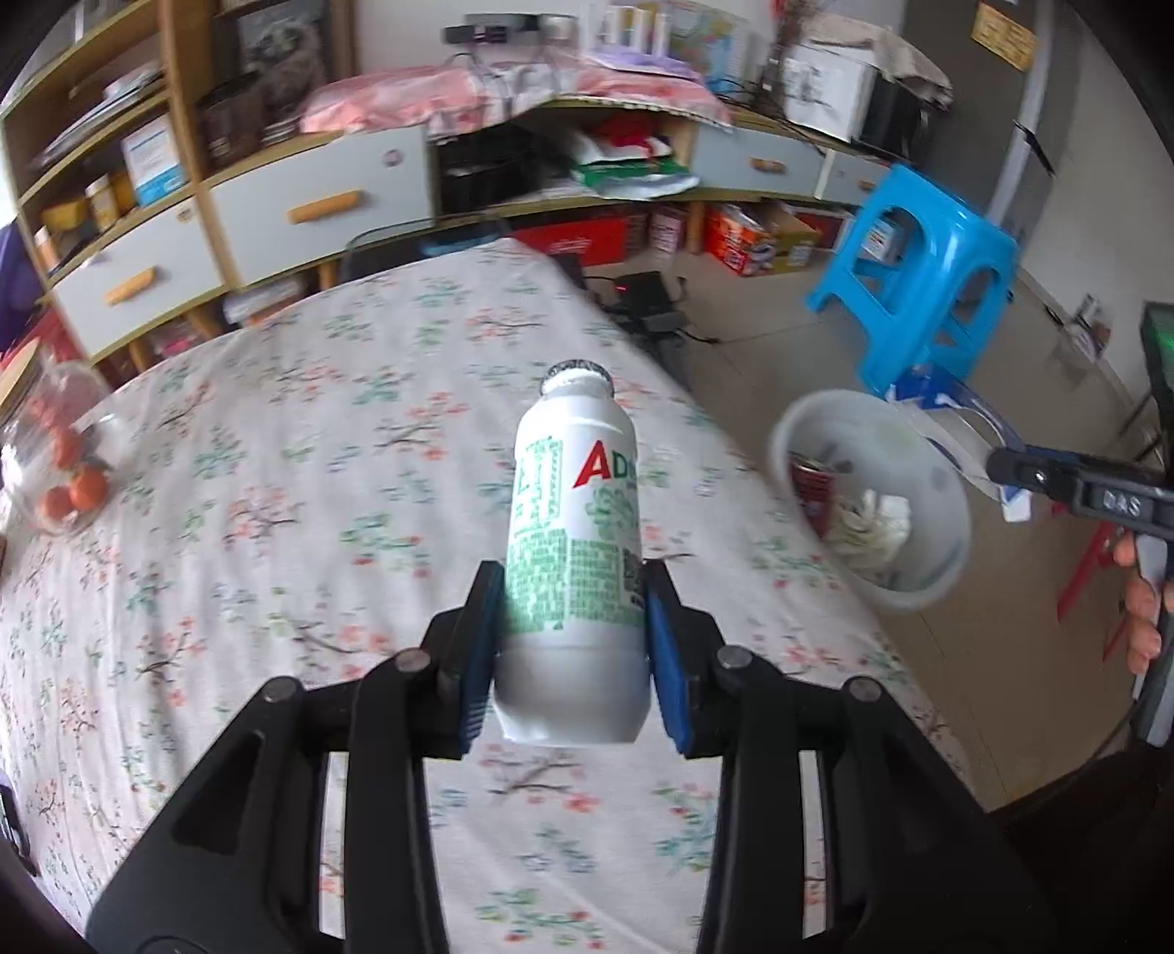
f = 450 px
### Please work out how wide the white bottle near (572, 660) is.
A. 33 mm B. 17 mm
A. 33 mm

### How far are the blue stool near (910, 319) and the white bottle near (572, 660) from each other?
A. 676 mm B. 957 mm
B. 957 mm

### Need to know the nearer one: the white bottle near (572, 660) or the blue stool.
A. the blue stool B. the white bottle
B. the white bottle

